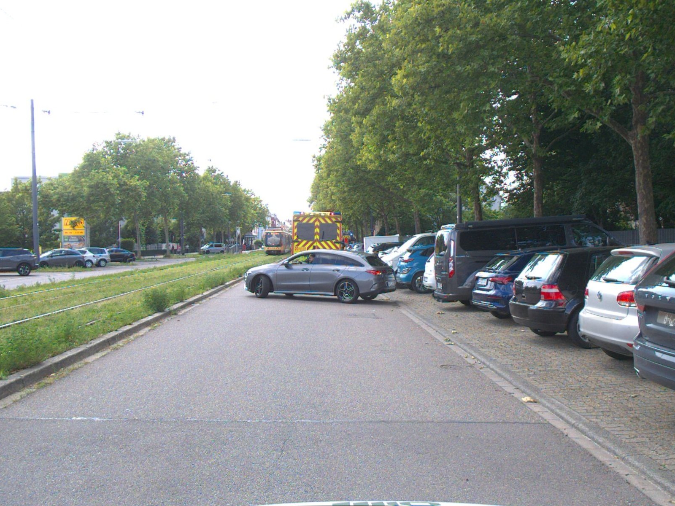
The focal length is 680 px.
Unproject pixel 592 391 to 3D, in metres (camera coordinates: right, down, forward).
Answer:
(2.72, 1.41, 7.22)

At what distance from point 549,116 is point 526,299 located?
63.6ft

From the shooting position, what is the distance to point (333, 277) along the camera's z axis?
63.2 ft

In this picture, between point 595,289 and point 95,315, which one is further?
point 95,315

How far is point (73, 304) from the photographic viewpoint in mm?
17157

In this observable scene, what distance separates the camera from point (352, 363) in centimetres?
917

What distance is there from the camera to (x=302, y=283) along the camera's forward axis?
1962 centimetres

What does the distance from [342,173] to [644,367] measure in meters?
52.3

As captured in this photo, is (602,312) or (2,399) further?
(602,312)

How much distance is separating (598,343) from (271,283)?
42.8 ft

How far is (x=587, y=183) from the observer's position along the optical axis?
27.4 metres

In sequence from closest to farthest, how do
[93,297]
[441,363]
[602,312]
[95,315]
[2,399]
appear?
1. [2,399]
2. [602,312]
3. [441,363]
4. [95,315]
5. [93,297]

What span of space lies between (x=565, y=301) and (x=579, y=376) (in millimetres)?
2126

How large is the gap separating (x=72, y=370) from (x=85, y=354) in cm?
94

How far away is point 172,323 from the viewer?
13326 millimetres

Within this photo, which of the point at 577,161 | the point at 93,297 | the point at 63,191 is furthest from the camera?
the point at 63,191

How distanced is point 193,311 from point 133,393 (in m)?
8.65

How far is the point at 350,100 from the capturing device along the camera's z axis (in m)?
21.7

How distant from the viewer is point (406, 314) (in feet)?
52.8

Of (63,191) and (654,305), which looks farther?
(63,191)

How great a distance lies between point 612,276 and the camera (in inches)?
322

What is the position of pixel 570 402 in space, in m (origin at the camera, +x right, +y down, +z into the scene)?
(2.33, 1.43, 6.79)

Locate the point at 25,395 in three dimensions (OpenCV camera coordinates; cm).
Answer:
(-311, 136, 688)
